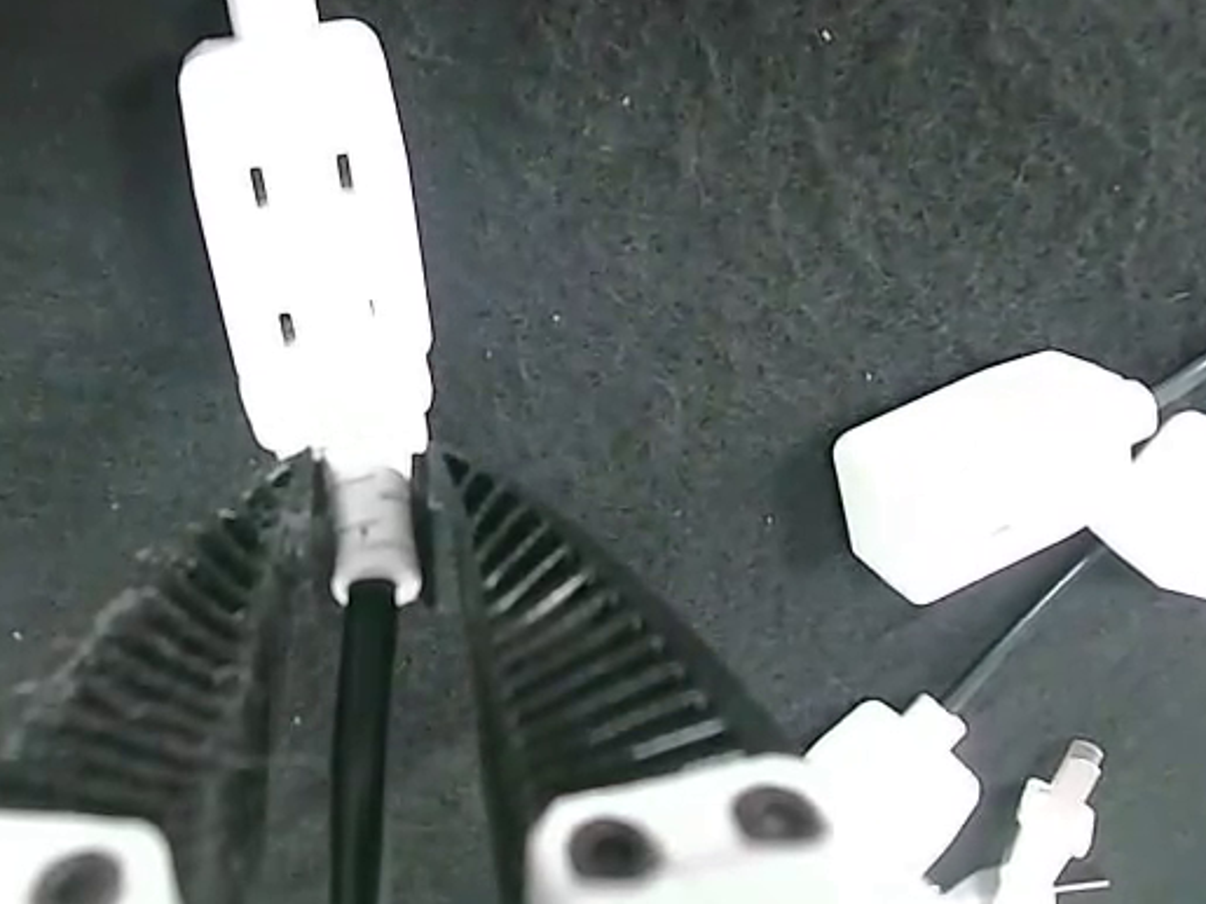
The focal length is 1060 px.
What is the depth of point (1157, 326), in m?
0.20
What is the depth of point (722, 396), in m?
0.19
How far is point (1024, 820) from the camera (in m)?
0.24
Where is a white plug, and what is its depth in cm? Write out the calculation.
Pixel: (998, 467)
Endpoints: (851, 533), (1150, 398)
Size in the image = √((1150 − 851)² + (533 − 398)²) = 328 px
Real size ≈ 5.8 cm
Distance = focal length × real size ÷ size in the image = 1060 × 5.8 ÷ 328 = 18.7 cm
